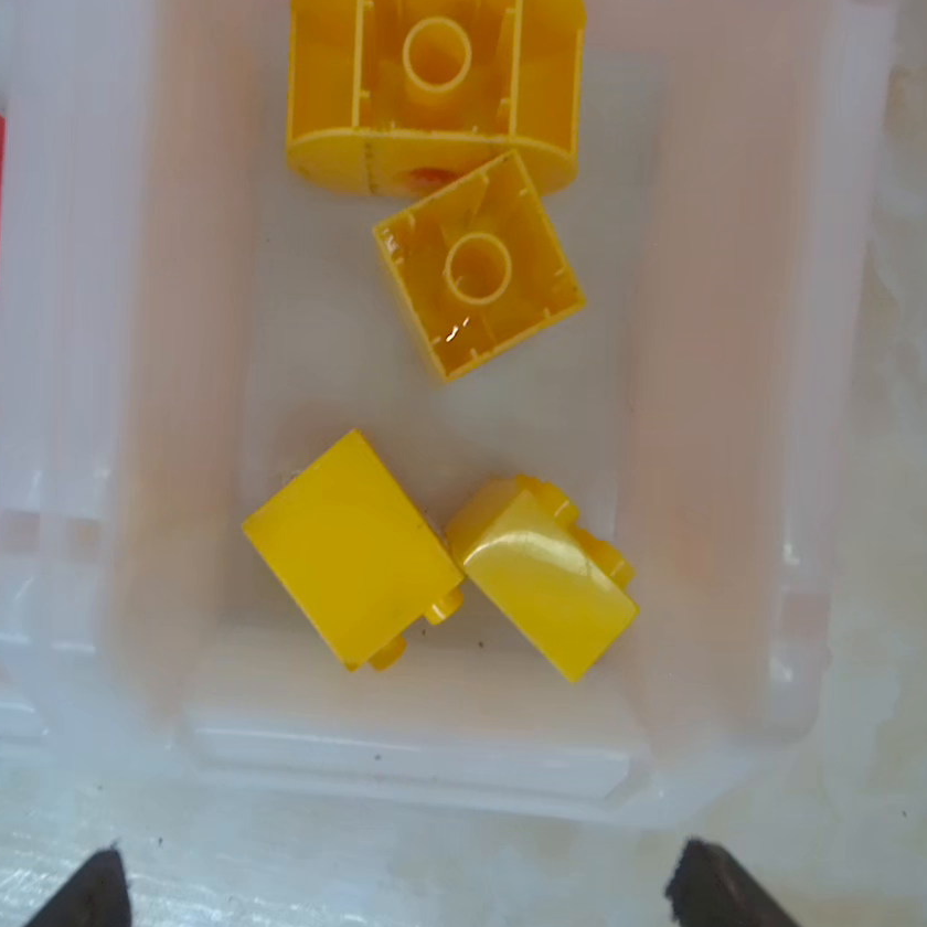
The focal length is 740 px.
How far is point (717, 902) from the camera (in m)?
0.08
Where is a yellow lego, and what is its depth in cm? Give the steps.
Position in the image: (344, 540)
Endpoints: (297, 477), (408, 624)
Size in the image = √((408 − 297)² + (624 − 477)²) = 184 px
True size ≈ 3.8 cm
Distance = focal length × true size / size in the image = 740 × 3.8 / 184 = 15.3 cm
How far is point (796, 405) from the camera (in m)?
0.11
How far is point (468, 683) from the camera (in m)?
0.17
